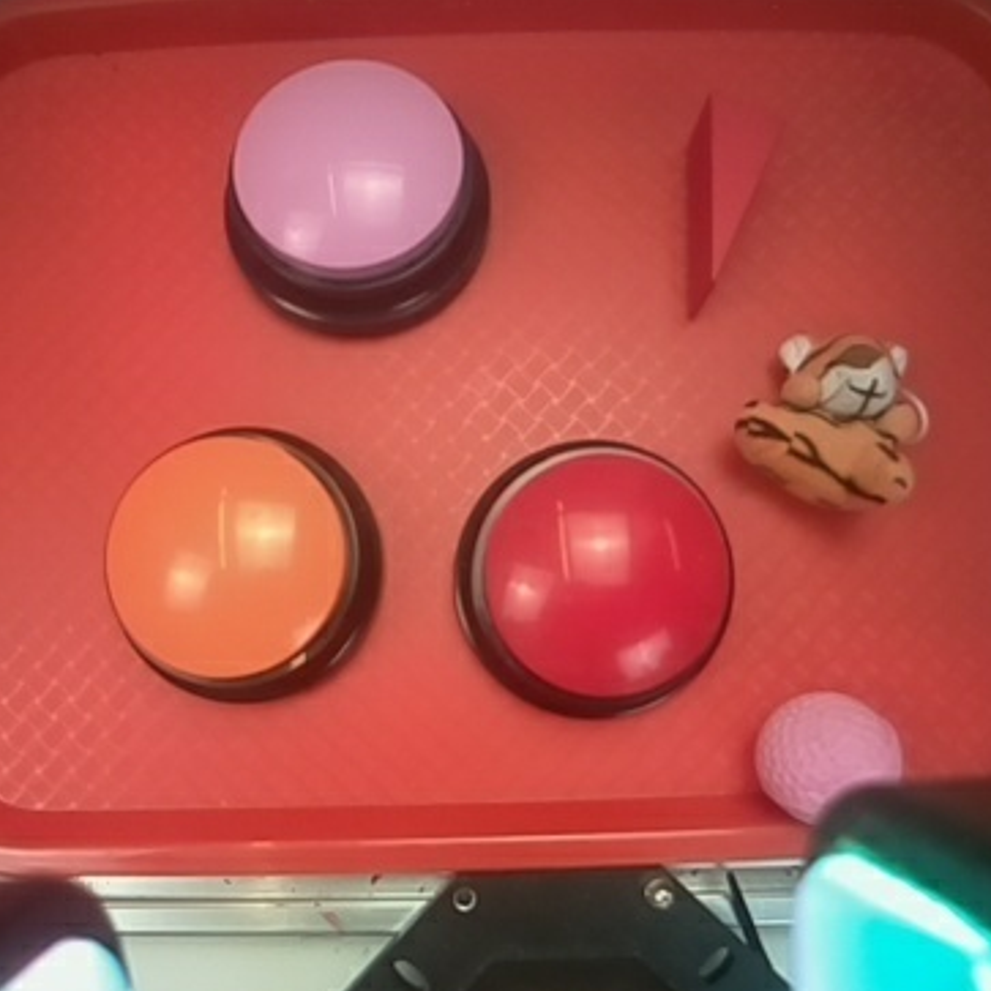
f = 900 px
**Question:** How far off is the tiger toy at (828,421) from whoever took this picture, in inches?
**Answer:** 10.7 inches

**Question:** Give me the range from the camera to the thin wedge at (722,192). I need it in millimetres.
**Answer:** 274 millimetres

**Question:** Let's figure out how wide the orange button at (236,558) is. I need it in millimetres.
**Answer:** 81 millimetres

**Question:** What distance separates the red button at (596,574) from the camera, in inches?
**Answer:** 10.4 inches

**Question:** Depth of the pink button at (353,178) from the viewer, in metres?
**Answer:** 0.274 metres

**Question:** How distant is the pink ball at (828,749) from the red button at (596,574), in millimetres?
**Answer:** 90 millimetres

